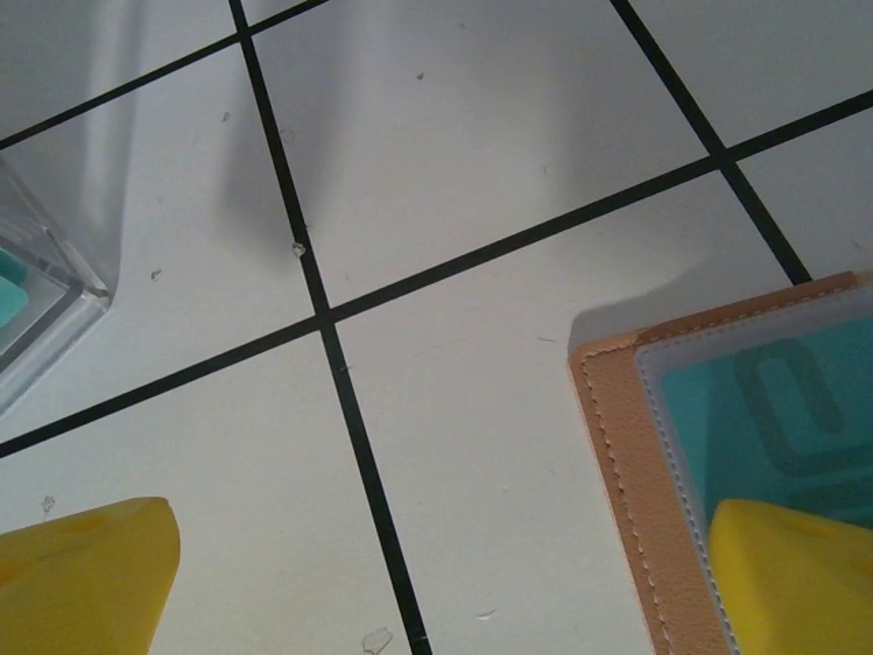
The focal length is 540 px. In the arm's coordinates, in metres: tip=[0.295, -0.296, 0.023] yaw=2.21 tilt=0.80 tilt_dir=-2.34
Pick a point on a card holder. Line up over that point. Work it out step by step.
Card holder: pixel (628, 450)
Where the gripper would land: (455, 524)
Offset right in the image ≈ 0.034 m
Offset up in the image ≈ 0.014 m
Image right, in the arm's axes = (cos(yaw), sin(yaw)) = (cos(2.21), sin(2.21)) = (-0.597, 0.803)
Image up, in the arm's axes = (-sin(yaw), cos(yaw)) = (-0.803, -0.597)
Move = offset right × image right + offset up × image up = 0.034 × (-0.597, 0.803) + 0.014 × (-0.803, -0.597) = (-0.032, 0.019) m
Goal = tip + move = (0.295, -0.296) + (-0.032, 0.019) = (0.263, -0.277) m
Distance to move = √((-0.032)² + 0.019²) = 0.037 m
Already lined up (within 0.02 m)? 0.037 ≥ 0.02, so no
